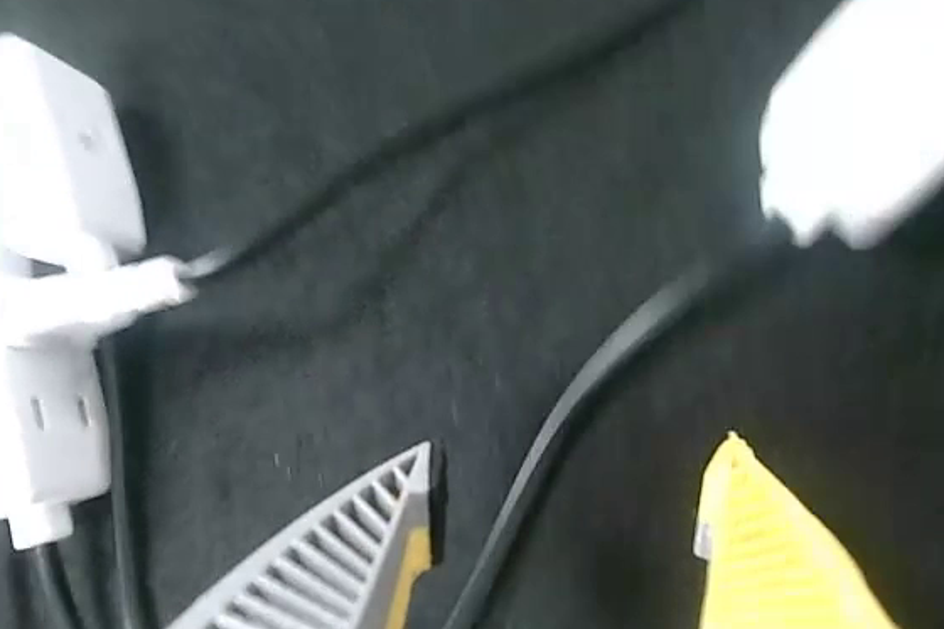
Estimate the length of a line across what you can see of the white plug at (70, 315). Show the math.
Physical span ≈ 10.7 cm
Edge pixels: (70, 68), (70, 532)
Span in pixels = 532 - 68 = 464 px
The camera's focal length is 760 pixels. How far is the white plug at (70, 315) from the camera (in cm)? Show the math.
Depth = focal length * physical span / span in pixels = 760 * 10.7 / 464 = 17.5 cm
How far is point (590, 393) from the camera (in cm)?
15.5
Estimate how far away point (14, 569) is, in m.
0.178
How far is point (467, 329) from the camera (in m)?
0.166
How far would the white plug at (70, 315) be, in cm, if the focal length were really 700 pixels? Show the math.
Depth = focal length * physical span / span in pixels = 700 * 10.7 / 464 = 16.1 cm
